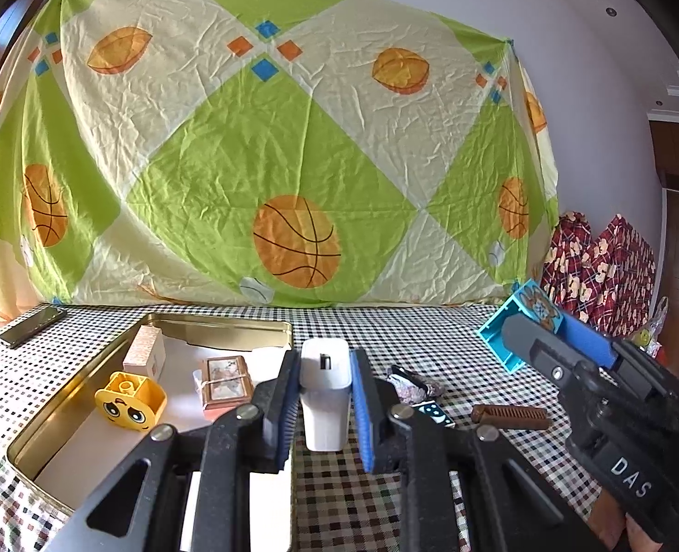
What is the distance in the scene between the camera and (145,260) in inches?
16.20

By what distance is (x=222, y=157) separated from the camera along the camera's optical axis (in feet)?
1.298

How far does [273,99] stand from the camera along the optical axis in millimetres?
399

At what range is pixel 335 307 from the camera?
0.548m

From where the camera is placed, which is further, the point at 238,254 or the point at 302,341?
the point at 238,254

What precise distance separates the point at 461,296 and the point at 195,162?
60.9 centimetres

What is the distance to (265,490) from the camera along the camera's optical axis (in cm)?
14.8

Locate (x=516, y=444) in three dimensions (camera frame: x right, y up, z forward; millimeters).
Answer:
(181, -164, 202)

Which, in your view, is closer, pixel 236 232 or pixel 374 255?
pixel 236 232

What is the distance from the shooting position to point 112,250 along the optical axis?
1.248 ft

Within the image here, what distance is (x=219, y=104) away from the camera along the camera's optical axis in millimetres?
371

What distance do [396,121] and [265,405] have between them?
1.766ft

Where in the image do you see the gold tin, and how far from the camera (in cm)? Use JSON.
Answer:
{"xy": [221, 327], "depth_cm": 33.0}

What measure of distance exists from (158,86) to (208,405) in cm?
49.2

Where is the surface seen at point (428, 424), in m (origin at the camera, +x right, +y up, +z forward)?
(0.027, -0.043, 0.072)

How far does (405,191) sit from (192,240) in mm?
395

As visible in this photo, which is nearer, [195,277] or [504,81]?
[195,277]

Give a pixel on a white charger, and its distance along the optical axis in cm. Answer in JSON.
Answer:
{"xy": [325, 377], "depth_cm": 11.1}

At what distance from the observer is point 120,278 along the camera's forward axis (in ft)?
1.303
